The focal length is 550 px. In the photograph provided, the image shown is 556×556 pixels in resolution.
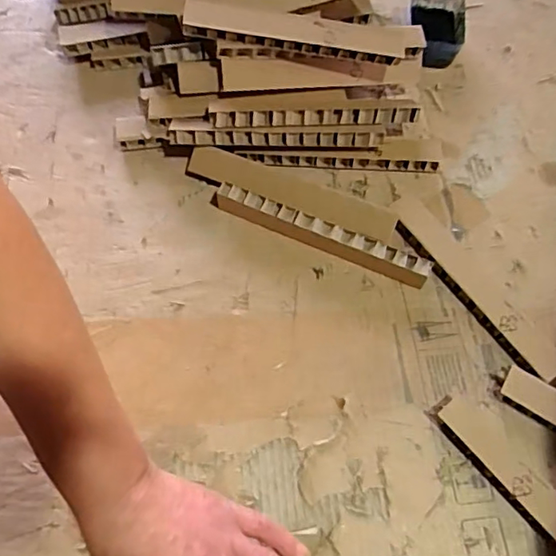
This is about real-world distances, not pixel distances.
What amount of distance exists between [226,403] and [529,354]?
0.843 feet

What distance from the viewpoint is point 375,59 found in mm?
529

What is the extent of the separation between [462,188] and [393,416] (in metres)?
0.25

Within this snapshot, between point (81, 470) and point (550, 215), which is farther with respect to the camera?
point (550, 215)

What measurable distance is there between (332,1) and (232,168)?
20.7 cm

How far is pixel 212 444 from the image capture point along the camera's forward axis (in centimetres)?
43.4

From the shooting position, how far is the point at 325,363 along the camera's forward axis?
0.46m

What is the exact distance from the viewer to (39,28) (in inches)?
23.94

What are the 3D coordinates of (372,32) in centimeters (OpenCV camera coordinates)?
(9.1, -23.7, 52.9)

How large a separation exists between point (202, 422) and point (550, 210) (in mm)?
390

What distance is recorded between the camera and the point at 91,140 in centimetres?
55.3

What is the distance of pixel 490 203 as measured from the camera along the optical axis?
543 mm

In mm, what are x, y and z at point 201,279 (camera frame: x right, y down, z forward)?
(-69, 1, 494)

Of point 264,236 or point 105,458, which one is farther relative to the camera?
point 264,236

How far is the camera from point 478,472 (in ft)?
1.41

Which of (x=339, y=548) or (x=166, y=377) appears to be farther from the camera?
(x=166, y=377)

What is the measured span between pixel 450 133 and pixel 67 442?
0.47 meters

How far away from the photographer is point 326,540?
40.5cm

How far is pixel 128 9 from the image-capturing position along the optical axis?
0.52 m

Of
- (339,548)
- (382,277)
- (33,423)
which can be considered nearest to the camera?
(33,423)

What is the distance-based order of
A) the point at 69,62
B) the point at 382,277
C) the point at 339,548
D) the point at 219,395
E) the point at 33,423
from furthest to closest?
the point at 69,62
the point at 382,277
the point at 219,395
the point at 339,548
the point at 33,423

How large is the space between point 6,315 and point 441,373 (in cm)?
33.4

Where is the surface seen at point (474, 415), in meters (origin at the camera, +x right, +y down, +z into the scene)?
(0.157, 0.110, 0.440)
